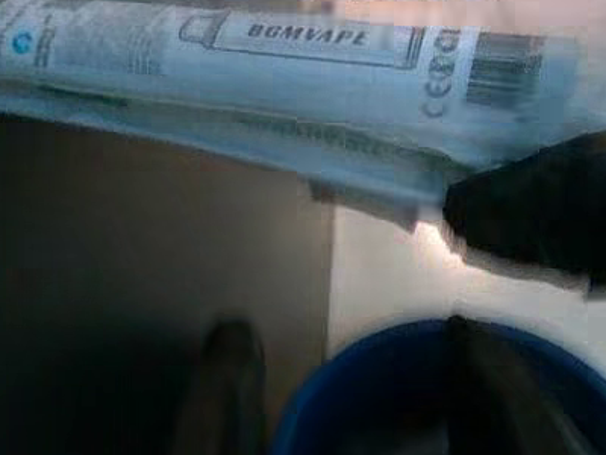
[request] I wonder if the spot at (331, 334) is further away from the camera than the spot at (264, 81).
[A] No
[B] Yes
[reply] [B] Yes
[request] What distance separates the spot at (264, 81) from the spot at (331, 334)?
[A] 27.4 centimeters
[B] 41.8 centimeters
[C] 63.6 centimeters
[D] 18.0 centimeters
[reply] [C] 63.6 centimeters
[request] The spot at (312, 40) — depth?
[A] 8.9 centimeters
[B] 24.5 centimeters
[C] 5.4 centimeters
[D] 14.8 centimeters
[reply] [D] 14.8 centimeters
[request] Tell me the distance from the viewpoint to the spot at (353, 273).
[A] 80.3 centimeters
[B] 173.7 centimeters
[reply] [A] 80.3 centimeters
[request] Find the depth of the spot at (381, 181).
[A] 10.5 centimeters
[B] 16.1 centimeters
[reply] [B] 16.1 centimeters
